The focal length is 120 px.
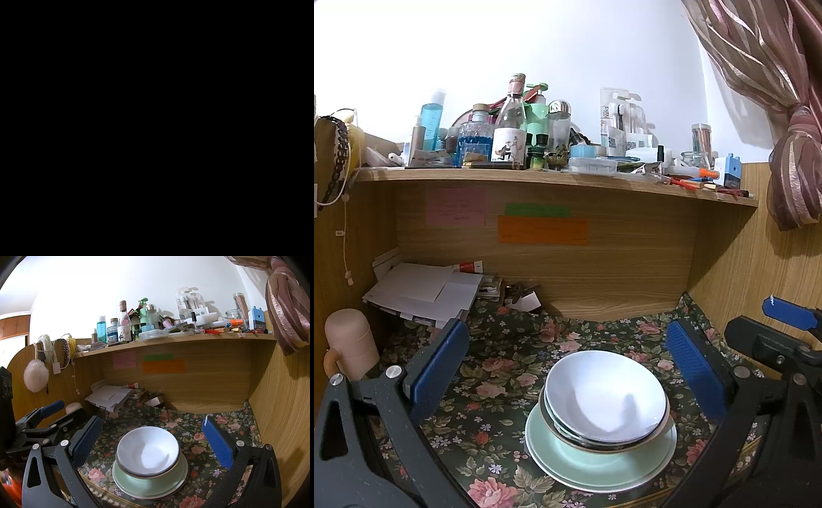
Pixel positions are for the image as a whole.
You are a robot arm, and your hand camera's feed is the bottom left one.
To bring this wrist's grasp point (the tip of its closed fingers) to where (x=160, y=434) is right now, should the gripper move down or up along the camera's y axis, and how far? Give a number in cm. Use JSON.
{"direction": "down", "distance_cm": 9.8}

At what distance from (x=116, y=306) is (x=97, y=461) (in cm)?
72.4

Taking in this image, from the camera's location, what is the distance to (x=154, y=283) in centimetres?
43.8

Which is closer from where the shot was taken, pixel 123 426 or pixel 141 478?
pixel 141 478

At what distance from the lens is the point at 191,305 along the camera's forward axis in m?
0.380

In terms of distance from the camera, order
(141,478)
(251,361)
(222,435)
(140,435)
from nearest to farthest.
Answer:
(222,435) → (141,478) → (140,435) → (251,361)

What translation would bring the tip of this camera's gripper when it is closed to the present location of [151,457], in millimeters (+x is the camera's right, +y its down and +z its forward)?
(-2, 151, 140)

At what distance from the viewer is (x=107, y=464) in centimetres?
28.6

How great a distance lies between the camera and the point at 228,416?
467 millimetres

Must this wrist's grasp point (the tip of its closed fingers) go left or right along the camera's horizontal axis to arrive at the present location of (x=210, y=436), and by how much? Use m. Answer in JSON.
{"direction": "right", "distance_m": 0.049}

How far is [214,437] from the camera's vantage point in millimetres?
80

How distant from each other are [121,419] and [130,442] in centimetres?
25.8

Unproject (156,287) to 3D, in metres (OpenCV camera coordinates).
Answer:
(0.024, -0.471, 0.444)

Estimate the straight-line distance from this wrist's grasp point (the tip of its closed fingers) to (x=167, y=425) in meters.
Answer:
0.381

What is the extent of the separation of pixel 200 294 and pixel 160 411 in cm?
56.7

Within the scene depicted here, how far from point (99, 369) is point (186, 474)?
65.0cm

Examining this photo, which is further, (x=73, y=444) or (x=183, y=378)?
(x=183, y=378)

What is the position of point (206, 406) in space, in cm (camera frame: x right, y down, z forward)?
(26.3, 10.8, 52.6)

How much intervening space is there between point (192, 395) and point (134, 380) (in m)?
0.305

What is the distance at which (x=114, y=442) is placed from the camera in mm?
399

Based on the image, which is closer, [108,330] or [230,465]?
[230,465]

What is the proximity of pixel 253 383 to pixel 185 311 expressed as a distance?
0.410m

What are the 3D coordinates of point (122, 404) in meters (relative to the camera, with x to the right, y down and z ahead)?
(-0.129, 0.090, 0.510)

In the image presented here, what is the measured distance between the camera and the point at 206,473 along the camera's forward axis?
0.720ft

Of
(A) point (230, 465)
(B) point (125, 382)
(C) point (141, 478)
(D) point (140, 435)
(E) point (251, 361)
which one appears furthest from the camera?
(B) point (125, 382)

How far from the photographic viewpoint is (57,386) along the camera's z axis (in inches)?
15.27

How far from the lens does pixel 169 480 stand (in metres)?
0.213
